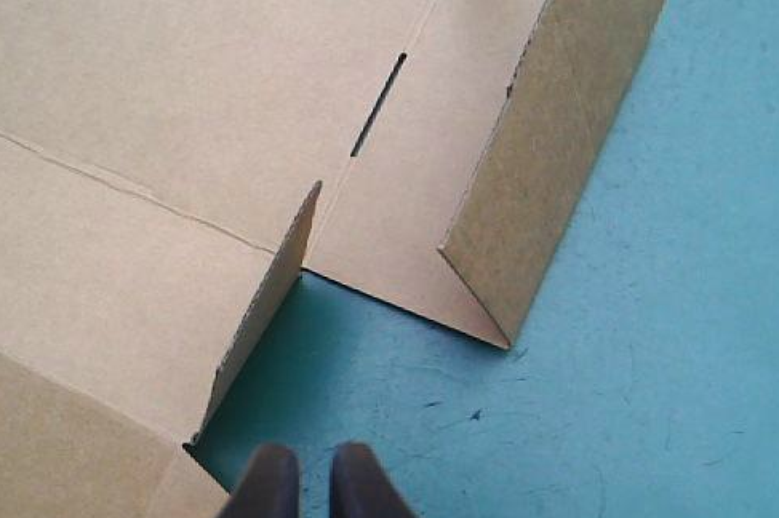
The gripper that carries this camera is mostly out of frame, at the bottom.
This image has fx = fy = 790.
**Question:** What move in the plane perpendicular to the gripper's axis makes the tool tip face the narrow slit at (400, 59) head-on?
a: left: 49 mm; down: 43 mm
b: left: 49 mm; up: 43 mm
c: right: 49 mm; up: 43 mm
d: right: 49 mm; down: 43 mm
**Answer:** c

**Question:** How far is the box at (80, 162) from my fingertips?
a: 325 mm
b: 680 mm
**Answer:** a

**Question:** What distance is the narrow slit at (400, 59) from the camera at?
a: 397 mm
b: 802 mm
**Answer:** a

